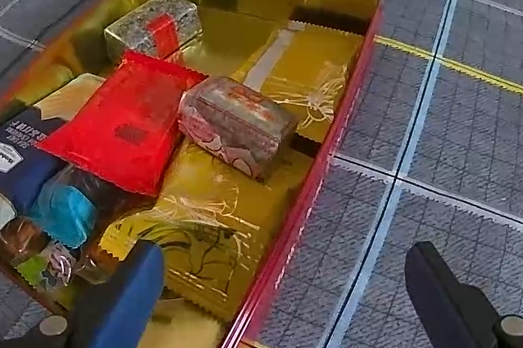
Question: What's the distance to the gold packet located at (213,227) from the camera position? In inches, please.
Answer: About 6.2 inches.

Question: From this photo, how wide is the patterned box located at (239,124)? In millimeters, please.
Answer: 37 millimeters

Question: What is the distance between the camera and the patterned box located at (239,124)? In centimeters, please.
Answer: 17.2 centimeters.

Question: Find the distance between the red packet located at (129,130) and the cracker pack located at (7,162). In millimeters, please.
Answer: Around 68 millimeters.

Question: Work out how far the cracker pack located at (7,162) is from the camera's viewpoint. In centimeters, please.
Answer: That's 16.2 centimeters.

